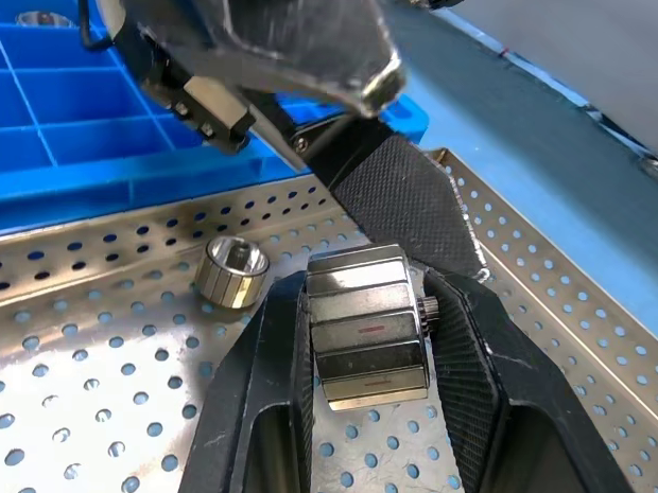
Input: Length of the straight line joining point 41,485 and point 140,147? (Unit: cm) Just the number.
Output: 17.2
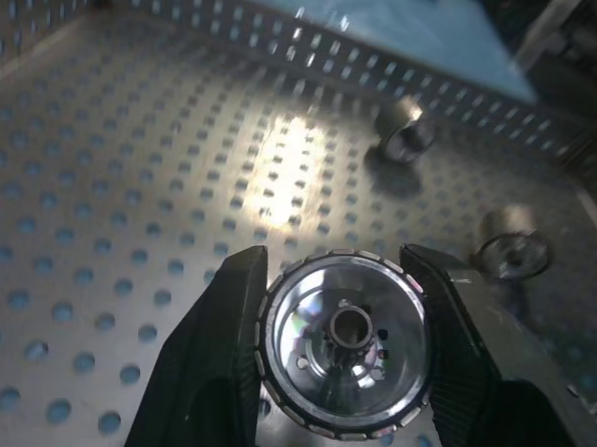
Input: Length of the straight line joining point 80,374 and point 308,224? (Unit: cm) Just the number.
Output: 12.1
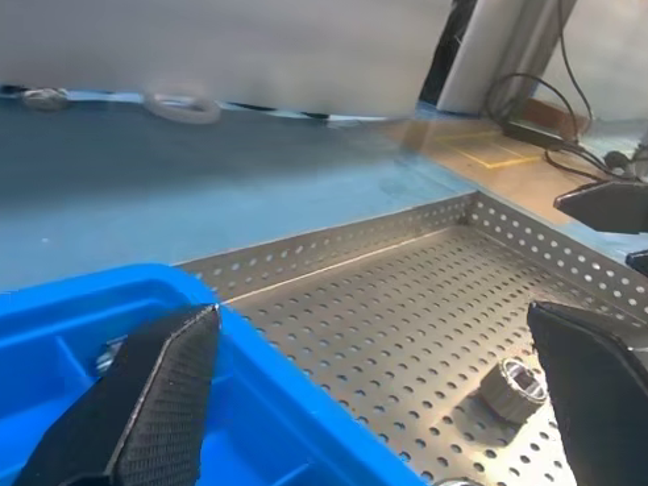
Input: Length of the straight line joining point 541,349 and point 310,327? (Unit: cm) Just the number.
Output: 24.6
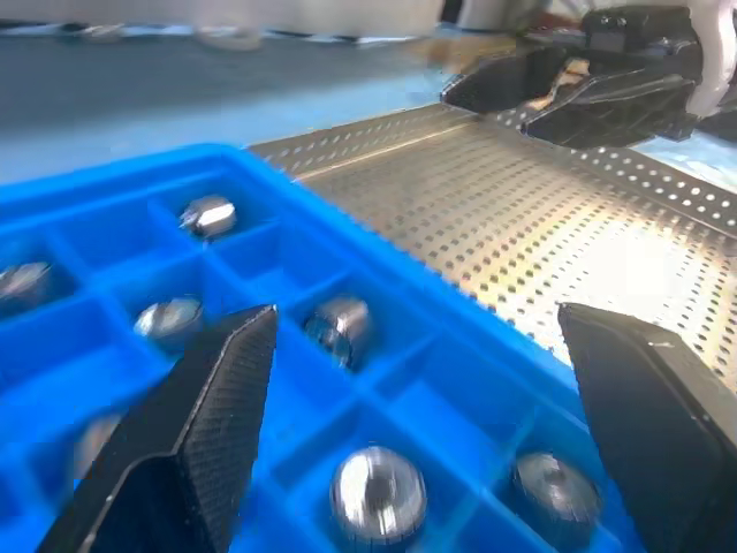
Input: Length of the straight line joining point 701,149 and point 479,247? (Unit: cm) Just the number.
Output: 53.7
